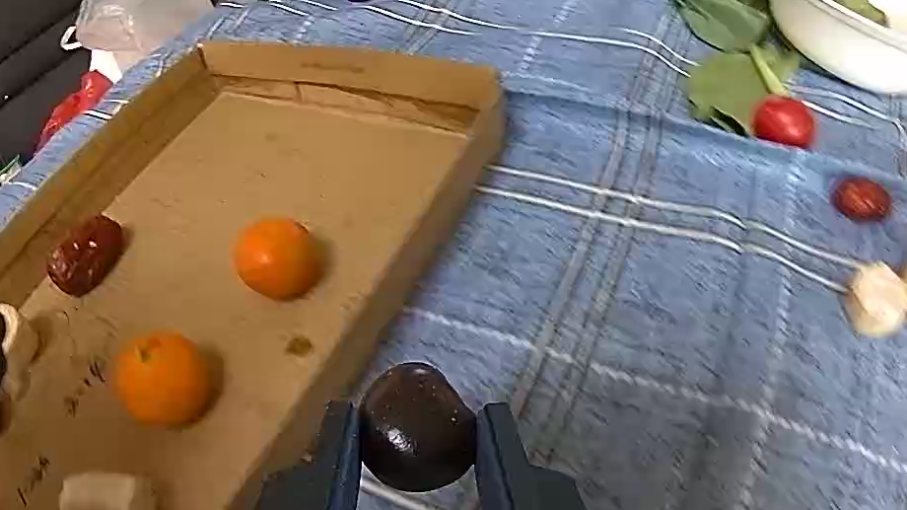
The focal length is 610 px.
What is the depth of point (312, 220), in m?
0.274
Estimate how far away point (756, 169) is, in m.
0.247
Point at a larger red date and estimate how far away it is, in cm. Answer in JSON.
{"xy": [85, 253], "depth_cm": 26.6}
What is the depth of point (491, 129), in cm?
25.8
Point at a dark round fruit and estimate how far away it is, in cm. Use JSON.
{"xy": [417, 440], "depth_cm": 11.6}
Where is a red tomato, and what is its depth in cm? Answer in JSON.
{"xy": [782, 119], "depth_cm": 23.8}
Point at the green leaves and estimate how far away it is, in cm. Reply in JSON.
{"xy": [726, 26], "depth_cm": 31.0}
